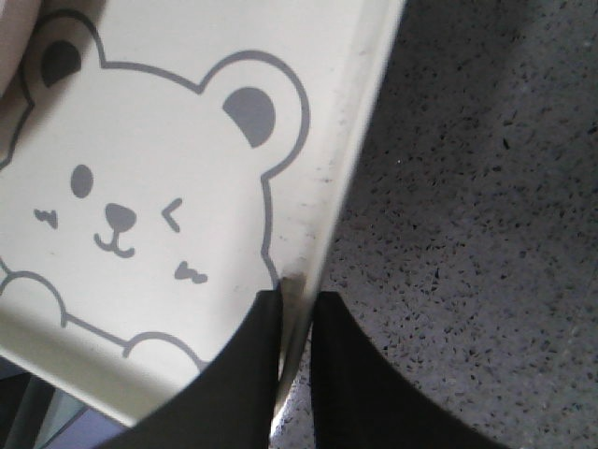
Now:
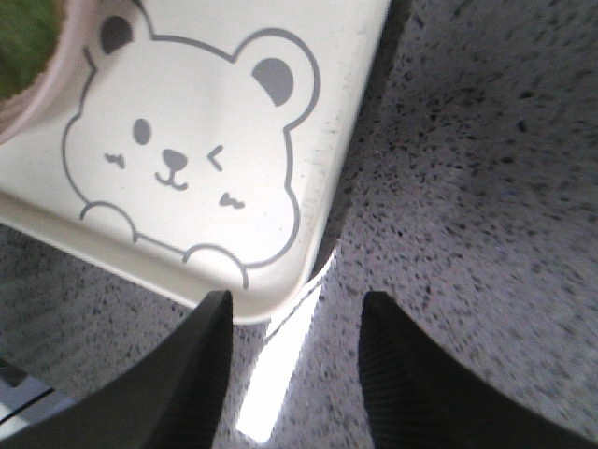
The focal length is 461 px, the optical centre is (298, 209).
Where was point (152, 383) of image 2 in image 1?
on the gripper
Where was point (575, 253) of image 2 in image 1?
[550, 242]
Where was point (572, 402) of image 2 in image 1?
[558, 374]
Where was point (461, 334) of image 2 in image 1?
[463, 314]
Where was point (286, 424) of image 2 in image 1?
[299, 413]
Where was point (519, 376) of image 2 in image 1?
[513, 351]
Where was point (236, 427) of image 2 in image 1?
hidden
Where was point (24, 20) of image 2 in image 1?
hidden
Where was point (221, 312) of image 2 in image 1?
on the gripper
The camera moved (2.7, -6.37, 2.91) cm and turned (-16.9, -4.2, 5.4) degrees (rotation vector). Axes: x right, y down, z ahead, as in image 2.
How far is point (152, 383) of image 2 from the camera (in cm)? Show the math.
In image 1: it moves with the camera, so can't triangulate
Estimated depth ~ 7.4 cm
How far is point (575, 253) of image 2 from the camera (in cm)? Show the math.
In image 1: (550, 242)
Lens distortion: small
With the camera's turn undone = (550, 242) rotated by (16.9, 4.2, -5.4) degrees = (600, 75)
Disparity in y = 75 - 253 = -178 px
Pixels from centre = 75 - 209 = -134 px
Depth = (focal length * move down - pixels from centre * move ahead) / disparity = (461 * (-6.37) - (-134) * 2.91) / (-178) = (-2936.57 - (-389.94)) / (-178) = -2546.63 / (-178) = 14.3 cm
